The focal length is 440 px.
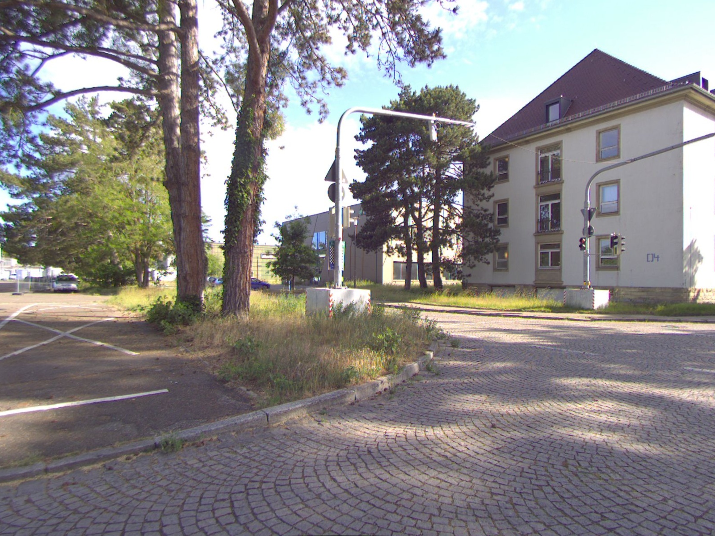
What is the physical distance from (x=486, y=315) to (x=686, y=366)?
9356 millimetres

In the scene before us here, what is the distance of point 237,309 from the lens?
35.2 ft

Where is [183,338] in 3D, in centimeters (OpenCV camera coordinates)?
(-345, 134, 860)

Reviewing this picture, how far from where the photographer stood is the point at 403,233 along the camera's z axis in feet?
109

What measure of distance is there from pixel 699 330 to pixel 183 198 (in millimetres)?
14362

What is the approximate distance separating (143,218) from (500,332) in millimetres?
35149

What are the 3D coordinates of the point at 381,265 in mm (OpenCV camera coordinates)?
(2736, -193, 50051)

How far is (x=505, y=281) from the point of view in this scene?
119ft

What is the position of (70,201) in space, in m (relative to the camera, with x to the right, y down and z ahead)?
(-22.39, -5.02, 33.58)

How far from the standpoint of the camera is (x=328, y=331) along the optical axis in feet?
29.2

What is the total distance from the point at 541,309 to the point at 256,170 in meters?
15.1

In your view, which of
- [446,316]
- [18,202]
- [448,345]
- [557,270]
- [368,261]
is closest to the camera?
[448,345]

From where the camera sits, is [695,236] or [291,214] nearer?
[695,236]

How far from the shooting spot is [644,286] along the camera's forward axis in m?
27.7

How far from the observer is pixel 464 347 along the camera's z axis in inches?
373

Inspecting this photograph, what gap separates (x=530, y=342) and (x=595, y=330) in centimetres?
342

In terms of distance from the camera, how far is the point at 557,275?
1277 inches

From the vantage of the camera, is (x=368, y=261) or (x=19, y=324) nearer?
(x=19, y=324)

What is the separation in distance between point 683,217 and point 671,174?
2.53m

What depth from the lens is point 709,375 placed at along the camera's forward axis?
697 cm

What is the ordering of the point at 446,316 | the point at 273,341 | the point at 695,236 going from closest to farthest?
the point at 273,341
the point at 446,316
the point at 695,236

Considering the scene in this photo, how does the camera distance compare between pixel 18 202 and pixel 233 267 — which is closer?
pixel 233 267

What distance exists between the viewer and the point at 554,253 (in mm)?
35958
